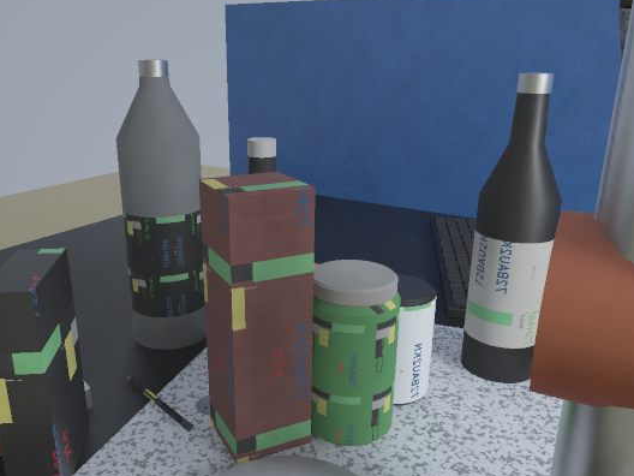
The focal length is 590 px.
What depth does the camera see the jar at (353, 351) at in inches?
18.6 inches

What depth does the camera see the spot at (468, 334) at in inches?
24.7 inches

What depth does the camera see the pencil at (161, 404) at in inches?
21.5 inches

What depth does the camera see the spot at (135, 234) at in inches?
24.7 inches

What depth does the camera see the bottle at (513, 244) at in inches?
22.4 inches

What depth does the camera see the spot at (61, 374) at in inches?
17.3 inches

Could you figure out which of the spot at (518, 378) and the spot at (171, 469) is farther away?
The spot at (518, 378)

